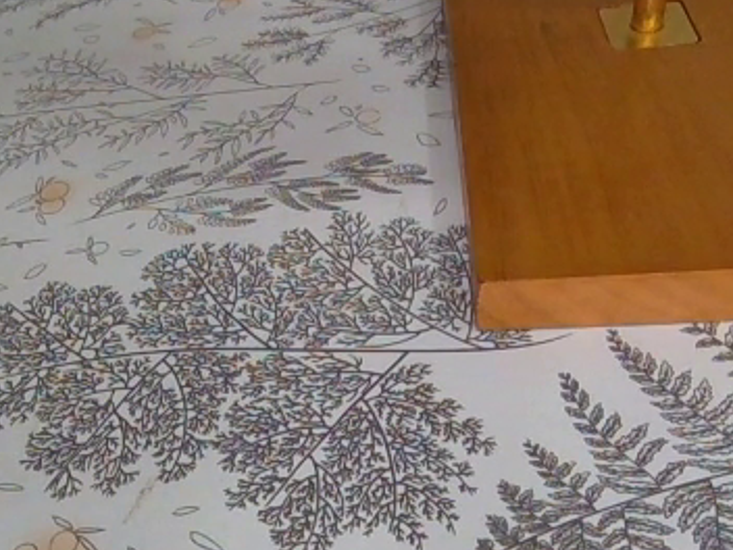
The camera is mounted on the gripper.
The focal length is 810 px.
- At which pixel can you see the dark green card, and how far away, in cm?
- I don't see a dark green card.
